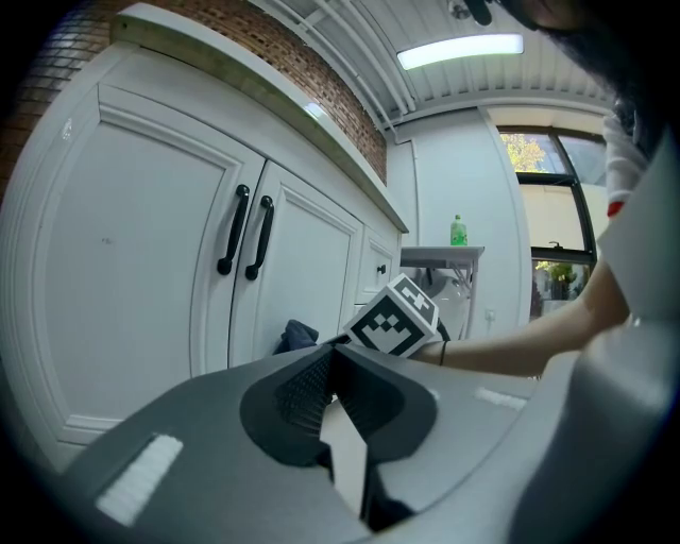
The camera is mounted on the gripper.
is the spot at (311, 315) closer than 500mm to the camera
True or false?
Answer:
True
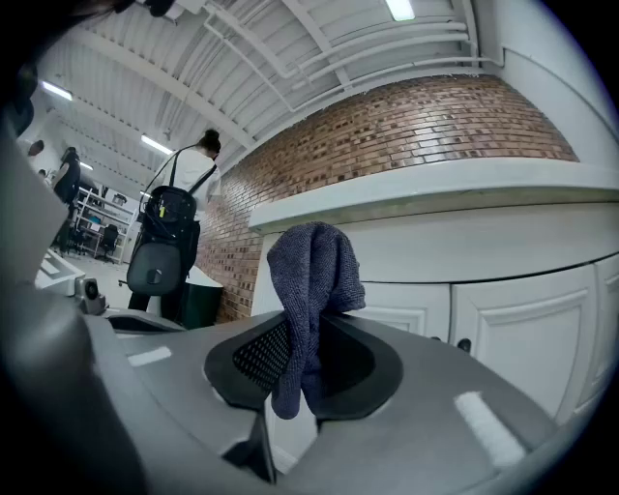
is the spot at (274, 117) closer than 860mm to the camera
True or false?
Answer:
False
